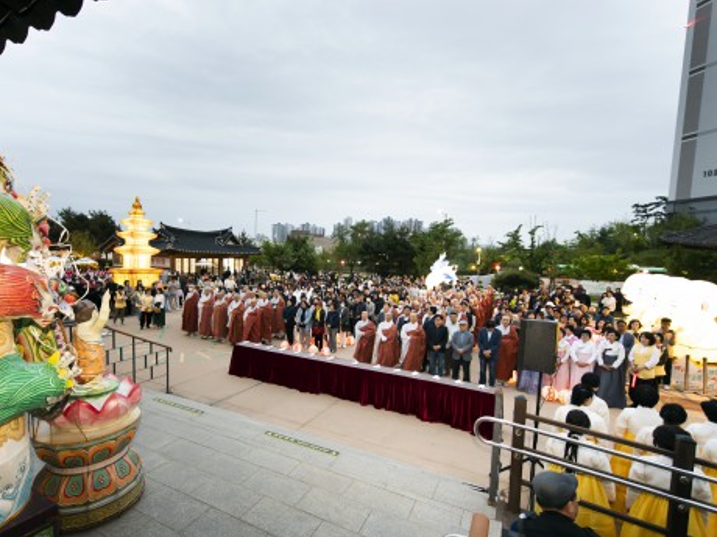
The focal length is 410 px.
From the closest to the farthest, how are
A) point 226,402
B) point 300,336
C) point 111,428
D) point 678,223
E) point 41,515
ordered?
point 41,515
point 111,428
point 226,402
point 300,336
point 678,223

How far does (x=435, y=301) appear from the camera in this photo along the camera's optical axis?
1709 centimetres

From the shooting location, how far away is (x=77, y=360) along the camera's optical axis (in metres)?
3.77

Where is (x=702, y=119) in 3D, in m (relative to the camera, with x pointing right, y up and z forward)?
(42.90, 18.73, 57.60)

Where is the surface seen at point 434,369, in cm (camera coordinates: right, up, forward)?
(178, -246, 1013)

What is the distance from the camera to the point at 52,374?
2.35m

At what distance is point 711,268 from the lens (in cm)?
2653

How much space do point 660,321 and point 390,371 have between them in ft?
24.7

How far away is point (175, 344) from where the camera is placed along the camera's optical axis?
13.1 metres

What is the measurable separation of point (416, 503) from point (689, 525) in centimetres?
251

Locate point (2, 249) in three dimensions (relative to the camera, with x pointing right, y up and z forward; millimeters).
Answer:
(-2140, 113, 2287)

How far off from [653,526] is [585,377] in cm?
211

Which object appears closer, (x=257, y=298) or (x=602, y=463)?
(x=602, y=463)

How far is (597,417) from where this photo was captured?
504cm

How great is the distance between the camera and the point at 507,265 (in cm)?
3456

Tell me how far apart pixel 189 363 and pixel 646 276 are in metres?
12.5

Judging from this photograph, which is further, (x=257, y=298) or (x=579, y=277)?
(x=579, y=277)

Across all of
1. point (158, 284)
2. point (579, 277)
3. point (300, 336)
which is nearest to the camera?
point (300, 336)

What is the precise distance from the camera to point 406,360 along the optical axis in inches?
405

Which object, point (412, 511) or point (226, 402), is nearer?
point (412, 511)

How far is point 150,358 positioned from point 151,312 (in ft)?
14.7

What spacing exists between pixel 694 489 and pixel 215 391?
7801mm

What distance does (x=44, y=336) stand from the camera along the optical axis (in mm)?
2938
